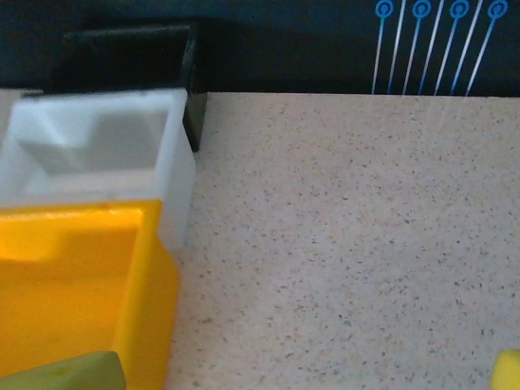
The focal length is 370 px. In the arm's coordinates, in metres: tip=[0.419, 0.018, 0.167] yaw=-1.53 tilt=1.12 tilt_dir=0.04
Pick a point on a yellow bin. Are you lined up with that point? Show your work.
Yellow bin: at (71, 294)
Going straight down, the gripper lands: below the picture
Gap right in the picture ≈ -0.178 m
Gap up in the picture ≈ 0.105 m
Picture right, in the arm's axes = (cos(yaw), sin(yaw)) = (cos(-1.53), sin(-1.53)) = (0.041, -0.999)
Picture up, in the arm's axes = (-sin(yaw), cos(yaw)) = (0.999, 0.041)
Move = gap right × picture right + gap up × picture up = -0.178 × (0.041, -0.999) + 0.105 × (0.999, 0.041) = (0.098, 0.182) m
Goal = tip + move = (0.419, 0.018) + (0.098, 0.182) = (0.517, 0.200) m
Length of the move = √(0.098² + 0.182²) = 0.207 m
Lined up (within 0.02 m)? 0.207 ≥ 0.02, so no
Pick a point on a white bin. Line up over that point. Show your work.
White bin: at (100, 152)
Going straight down, the gripper lands: below the picture
Gap right in the picture ≈ -0.189 m
Gap up in the picture ≈ 0.241 m
Picture right, in the arm's axes = (cos(yaw), sin(yaw)) = (cos(-1.53), sin(-1.53)) = (0.041, -0.999)
Picture up, in the arm's axes = (-sin(yaw), cos(yaw)) = (0.999, 0.041)
Move = gap right × picture right + gap up × picture up = -0.189 × (0.041, -0.999) + 0.241 × (0.999, 0.041) = (0.233, 0.199) m
Goal = tip + move = (0.419, 0.018) + (0.233, 0.199) = (0.652, 0.217) m
Length of the move = √(0.233² + 0.199²) = 0.306 m
Lined up already (within 0.02 m)? 0.306 ≥ 0.02, so no
